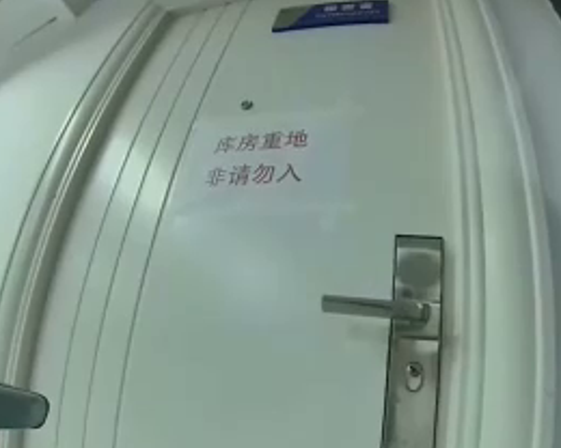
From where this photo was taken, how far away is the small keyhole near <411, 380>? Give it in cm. About 35.6 centimeters.
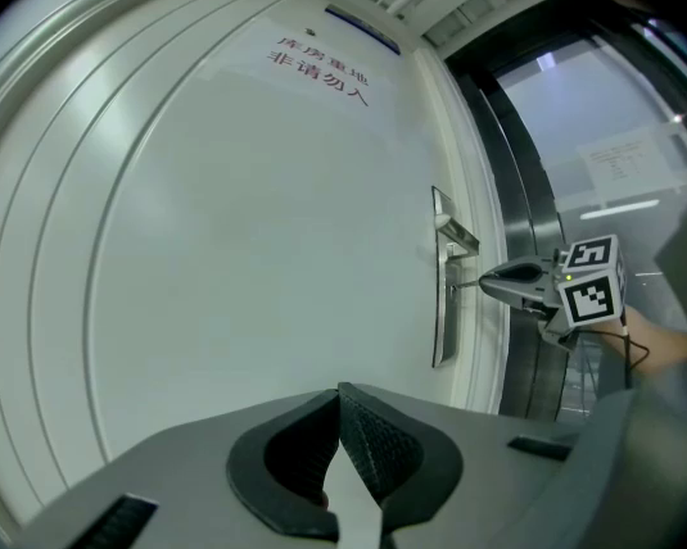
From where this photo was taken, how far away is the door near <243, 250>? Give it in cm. About 16.3 centimeters.
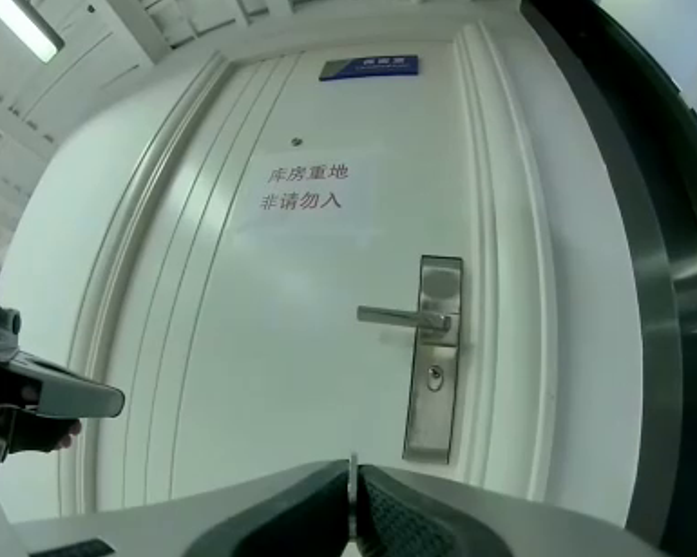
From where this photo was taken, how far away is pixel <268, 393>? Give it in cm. About 43.0 centimeters.
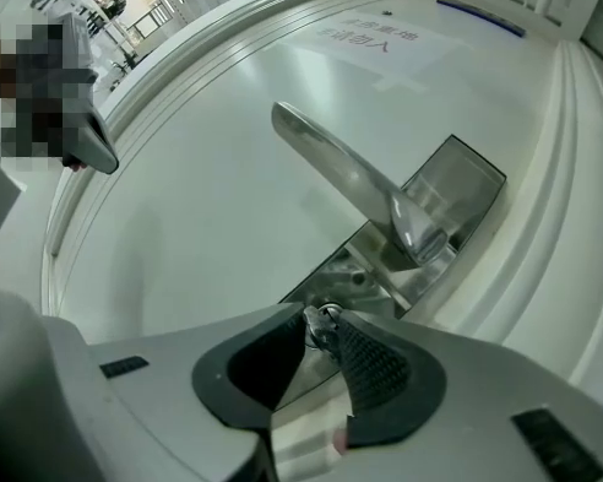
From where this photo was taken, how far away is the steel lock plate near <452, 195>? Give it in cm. About 11.9 centimeters.
